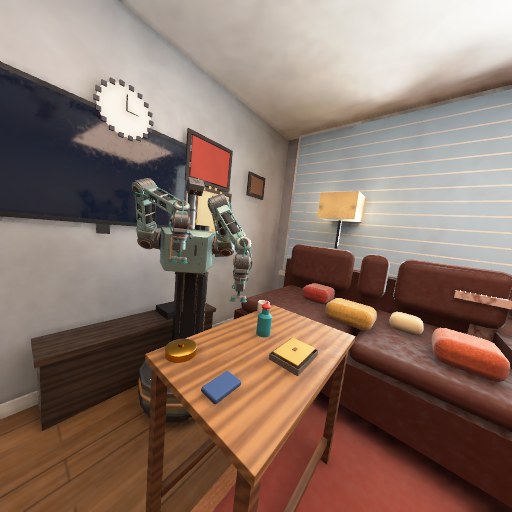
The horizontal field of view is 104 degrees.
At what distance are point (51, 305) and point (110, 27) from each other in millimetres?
1884

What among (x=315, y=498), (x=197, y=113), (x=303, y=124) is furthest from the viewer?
(x=303, y=124)

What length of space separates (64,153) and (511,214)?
129.77 inches

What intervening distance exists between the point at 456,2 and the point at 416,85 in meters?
0.67

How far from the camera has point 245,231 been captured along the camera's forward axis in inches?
103.95

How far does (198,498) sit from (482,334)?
2.24m

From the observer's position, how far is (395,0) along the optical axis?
1167mm

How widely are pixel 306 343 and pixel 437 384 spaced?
2.562ft

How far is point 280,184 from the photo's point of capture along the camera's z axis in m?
3.08

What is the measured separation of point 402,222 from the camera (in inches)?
81.52

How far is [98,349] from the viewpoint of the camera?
1302 millimetres

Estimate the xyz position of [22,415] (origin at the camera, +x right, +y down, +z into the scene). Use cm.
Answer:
(-144.5, 98.7, 122.8)

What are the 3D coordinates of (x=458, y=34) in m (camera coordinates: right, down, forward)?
(1.339, -1.465, 1.313)

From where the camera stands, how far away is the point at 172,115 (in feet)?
5.59

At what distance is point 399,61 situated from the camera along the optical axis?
61.03 inches

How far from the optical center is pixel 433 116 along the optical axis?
1.89 metres

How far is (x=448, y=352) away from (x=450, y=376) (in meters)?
0.13

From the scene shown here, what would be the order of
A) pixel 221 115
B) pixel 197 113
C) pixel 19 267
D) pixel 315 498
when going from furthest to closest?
1. pixel 221 115
2. pixel 197 113
3. pixel 19 267
4. pixel 315 498

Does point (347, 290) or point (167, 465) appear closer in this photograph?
point (167, 465)

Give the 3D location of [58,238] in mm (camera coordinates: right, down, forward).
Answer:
(-1282, -114, 1289)

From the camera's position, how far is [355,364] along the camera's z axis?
130.6 cm

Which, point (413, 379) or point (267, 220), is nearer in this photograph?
point (413, 379)
